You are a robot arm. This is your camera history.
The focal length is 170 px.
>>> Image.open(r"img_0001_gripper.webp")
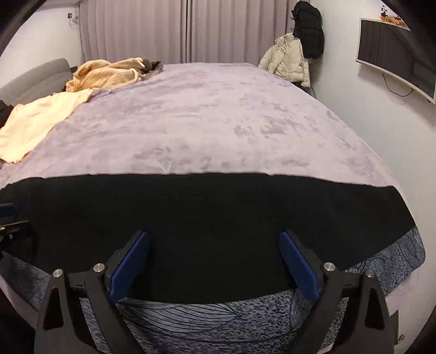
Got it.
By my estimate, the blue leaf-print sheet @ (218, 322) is 8.5cm from the camera.
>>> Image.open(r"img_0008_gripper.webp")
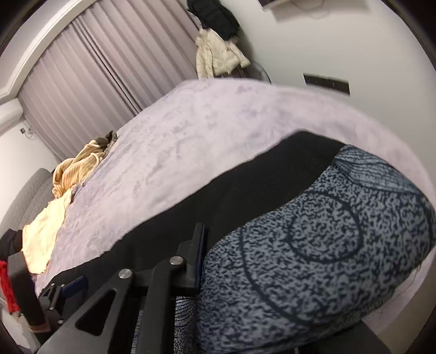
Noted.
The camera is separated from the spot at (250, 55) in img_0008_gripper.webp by 125.2cm.
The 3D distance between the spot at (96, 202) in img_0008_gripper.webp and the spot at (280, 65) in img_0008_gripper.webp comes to 147.9cm.
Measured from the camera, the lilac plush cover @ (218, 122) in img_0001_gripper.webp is 29.1cm away.
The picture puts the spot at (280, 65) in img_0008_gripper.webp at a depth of 102.1cm.
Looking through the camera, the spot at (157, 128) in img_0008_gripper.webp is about 51.1cm away.
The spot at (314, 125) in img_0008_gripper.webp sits 18.1cm from the camera.
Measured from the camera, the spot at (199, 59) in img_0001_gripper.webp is 144.0cm away.
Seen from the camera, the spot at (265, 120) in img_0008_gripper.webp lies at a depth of 24.6cm.
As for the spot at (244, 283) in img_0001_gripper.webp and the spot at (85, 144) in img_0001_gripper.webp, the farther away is the spot at (85, 144) in img_0001_gripper.webp.
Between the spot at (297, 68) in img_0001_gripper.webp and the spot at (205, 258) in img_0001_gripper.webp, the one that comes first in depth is the spot at (205, 258) in img_0001_gripper.webp.
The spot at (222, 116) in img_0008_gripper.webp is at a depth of 33.3cm.
